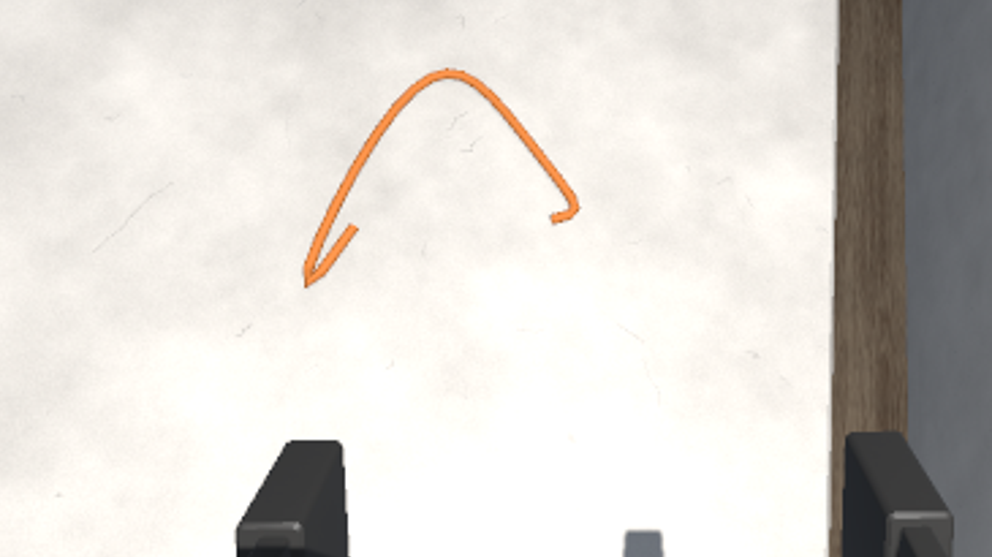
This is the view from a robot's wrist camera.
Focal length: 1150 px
Please give the three-axis offset from the jaws to point x=438, y=118. Round it. Say it as you would aloud. Answer: left six centimetres, then up one centimetre, then forward thirty-one centimetres
In the left-right direction, how far is point x=82, y=183 from the fingers? Round it. Say it as you would aloud. Answer: left nineteen centimetres
how far do I still have to push forward to be even with point x=82, y=183
Round it. Say it as you would aloud. Answer: twenty-eight centimetres
